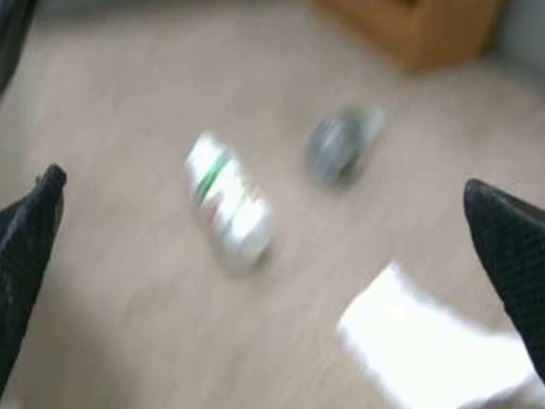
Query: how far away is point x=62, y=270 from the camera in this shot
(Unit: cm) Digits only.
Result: 41.2
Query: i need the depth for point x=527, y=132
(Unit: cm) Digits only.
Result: 91.0
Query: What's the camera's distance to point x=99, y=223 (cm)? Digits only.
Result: 46.6
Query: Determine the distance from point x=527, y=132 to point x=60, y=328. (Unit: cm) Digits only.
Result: 85.6
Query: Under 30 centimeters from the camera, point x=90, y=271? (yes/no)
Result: No
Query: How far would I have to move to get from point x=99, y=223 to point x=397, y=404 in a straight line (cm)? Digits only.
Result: 30.8
